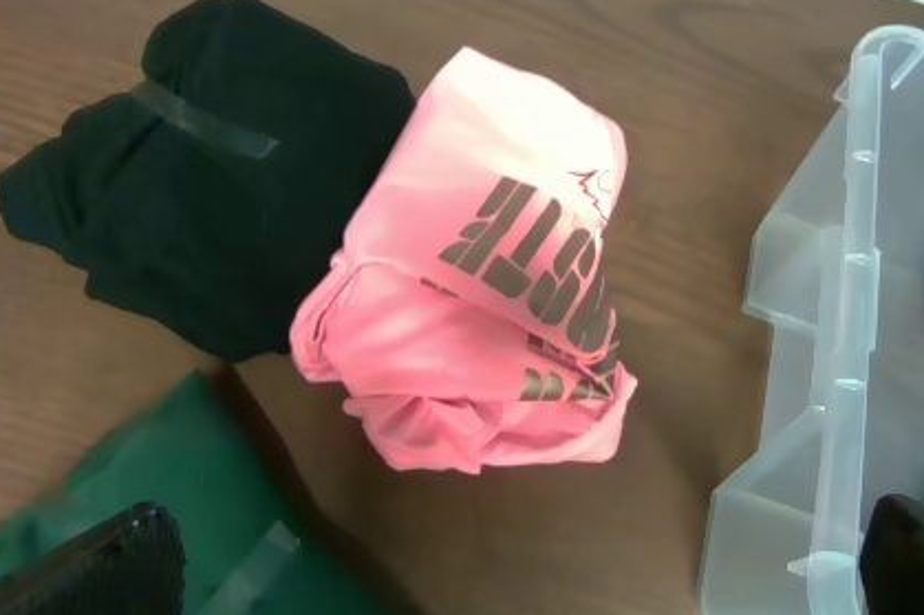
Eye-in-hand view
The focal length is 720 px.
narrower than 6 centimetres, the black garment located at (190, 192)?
No
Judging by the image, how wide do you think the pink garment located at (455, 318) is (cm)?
Approximately 13.6 centimetres
